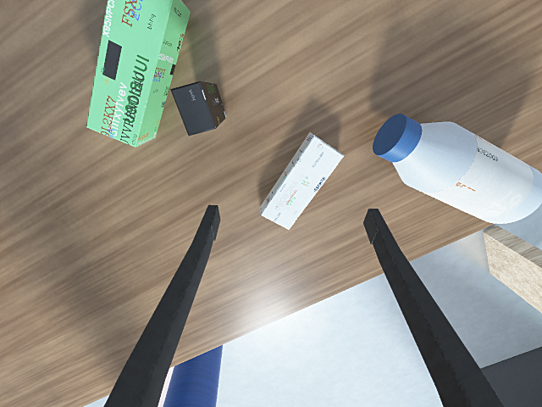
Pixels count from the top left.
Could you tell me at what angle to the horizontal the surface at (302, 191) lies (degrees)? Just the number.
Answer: 0
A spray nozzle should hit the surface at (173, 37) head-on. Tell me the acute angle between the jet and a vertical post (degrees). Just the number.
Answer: 90
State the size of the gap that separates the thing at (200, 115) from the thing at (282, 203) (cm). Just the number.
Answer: 5.9
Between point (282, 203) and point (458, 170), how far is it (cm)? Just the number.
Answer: 11.9
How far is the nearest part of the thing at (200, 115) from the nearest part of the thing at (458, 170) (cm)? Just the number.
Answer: 10.8
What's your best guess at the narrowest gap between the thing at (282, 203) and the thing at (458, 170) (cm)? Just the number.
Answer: 2.0
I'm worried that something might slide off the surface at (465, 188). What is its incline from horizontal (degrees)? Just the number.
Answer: 23
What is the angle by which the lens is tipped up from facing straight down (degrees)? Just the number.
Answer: 25
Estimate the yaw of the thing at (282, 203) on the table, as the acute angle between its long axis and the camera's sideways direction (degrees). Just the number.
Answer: 58
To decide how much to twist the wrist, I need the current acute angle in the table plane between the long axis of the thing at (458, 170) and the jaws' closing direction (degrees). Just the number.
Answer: 23
